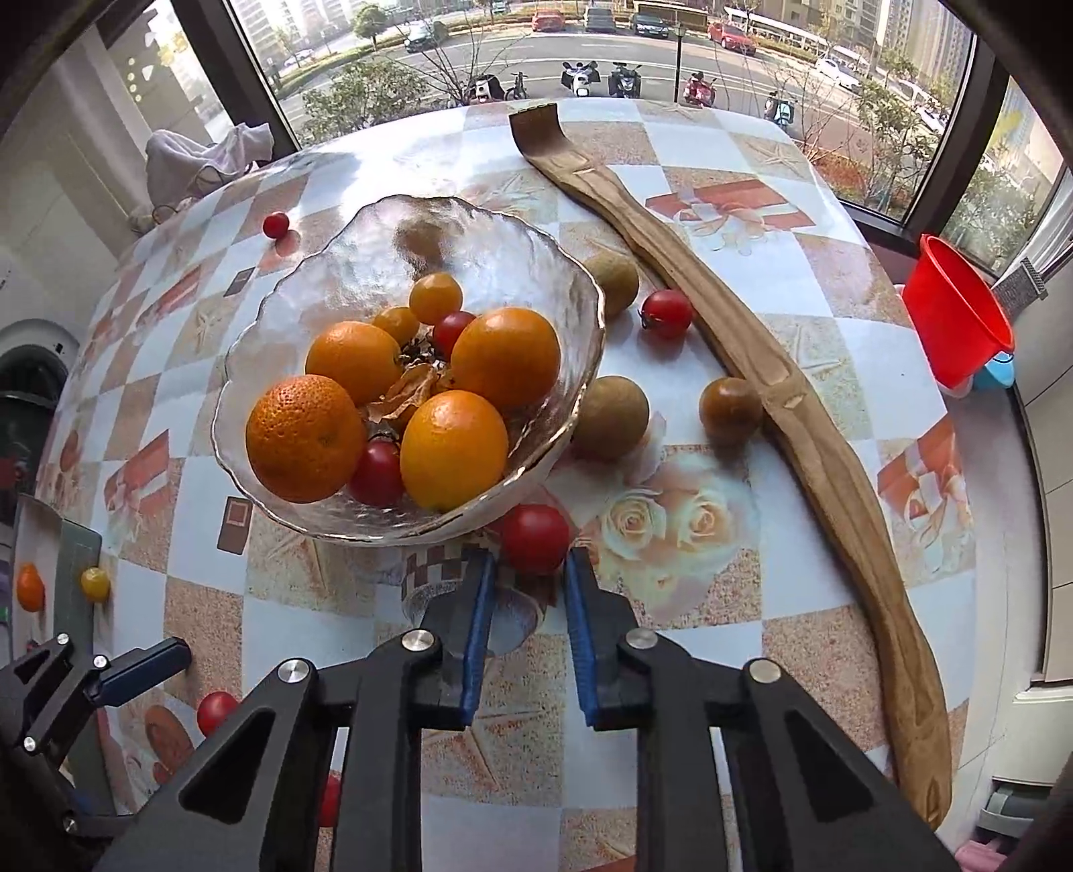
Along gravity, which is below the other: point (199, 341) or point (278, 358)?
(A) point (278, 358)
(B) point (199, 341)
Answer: (B)
